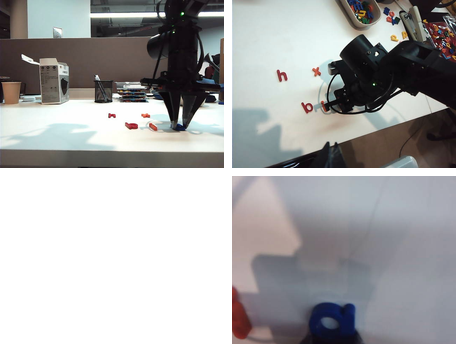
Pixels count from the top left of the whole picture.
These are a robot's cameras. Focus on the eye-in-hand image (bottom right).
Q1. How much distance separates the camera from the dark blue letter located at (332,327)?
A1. 9.8 centimeters

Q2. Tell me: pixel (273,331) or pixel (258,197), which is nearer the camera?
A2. pixel (258,197)

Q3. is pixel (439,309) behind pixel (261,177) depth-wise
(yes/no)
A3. yes

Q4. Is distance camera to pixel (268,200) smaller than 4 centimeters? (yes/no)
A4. no

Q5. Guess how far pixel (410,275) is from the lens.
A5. 8.5 centimeters

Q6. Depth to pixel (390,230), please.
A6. 7.6 centimeters

